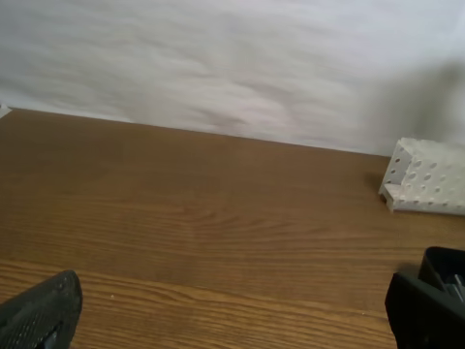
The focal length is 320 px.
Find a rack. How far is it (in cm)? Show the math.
Position in the image: (456, 176)
Endpoints: (455, 214), (463, 145)
Apparent size = √((463 − 455)² + (214 − 145)²) = 69 px
Real size ≈ 10.2 cm
Depth = focal length × real size ÷ apparent size = 320 × 10.2 ÷ 69 = 47.3 cm
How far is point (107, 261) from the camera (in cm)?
32.8
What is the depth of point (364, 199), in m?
0.483
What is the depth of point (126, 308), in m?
0.282
